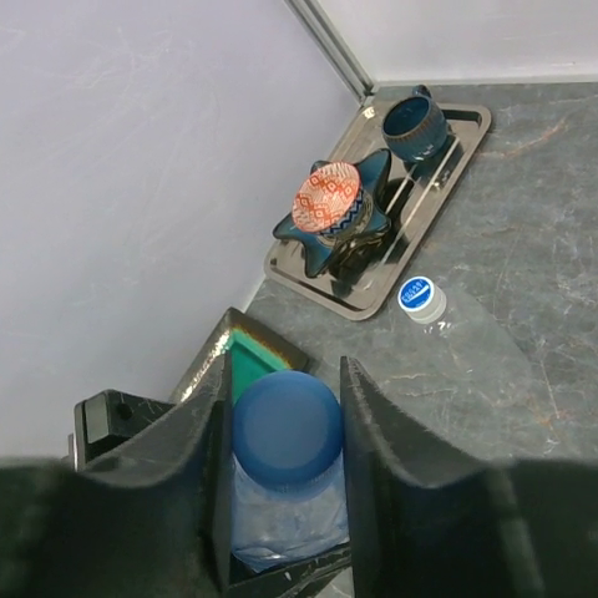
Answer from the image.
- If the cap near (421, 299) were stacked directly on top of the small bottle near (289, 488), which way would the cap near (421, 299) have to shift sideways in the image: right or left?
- Left
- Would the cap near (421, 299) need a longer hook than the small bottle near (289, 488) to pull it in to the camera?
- Yes
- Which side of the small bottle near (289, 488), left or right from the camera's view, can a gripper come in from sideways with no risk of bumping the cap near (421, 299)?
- Left
